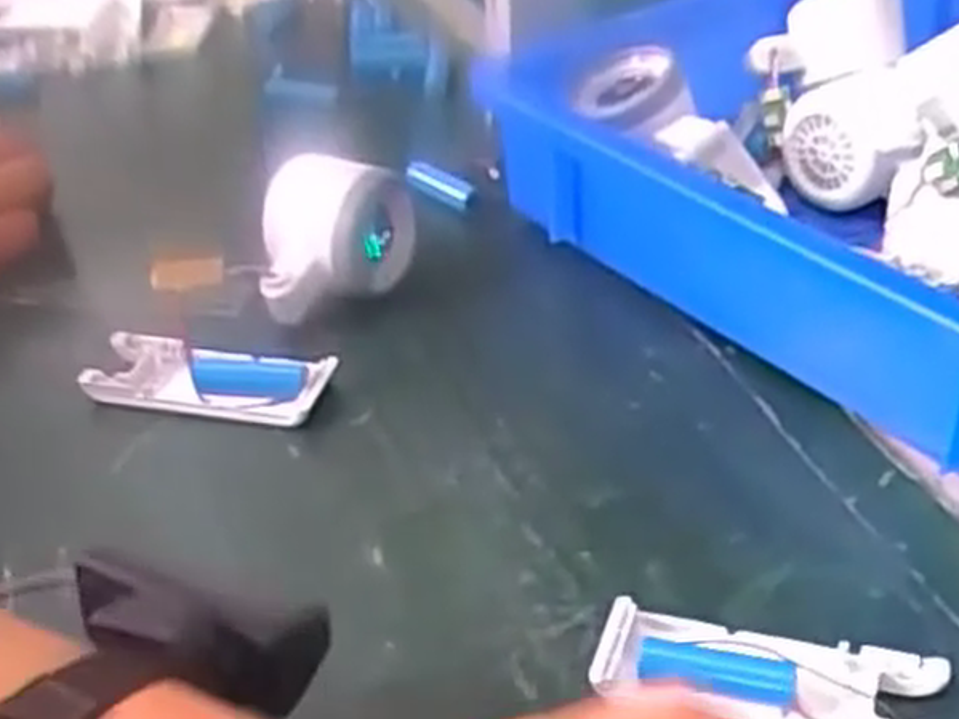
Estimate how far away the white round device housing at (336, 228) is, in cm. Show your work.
Edges: (297, 155), (296, 324)
True size ≈ 7.9 cm
Size in pixels = sqrt((297 - 296)^2 + (324 - 155)^2) = 169 px
Focal length ≈ 1270 px
Distance from the camera = focal length * true size / size in pixels = 1270 * 7.9 / 169 = 59.4 cm
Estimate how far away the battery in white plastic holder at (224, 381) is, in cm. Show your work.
Edges: (81, 371), (320, 401)
True size ≈ 10.5 cm
Size in pixels = sqrt((320 - 81)^2 + (401 - 371)^2) = 241 px
Distance from the camera = focal length * true size / size in pixels = 1270 * 10.5 / 241 = 55.3 cm
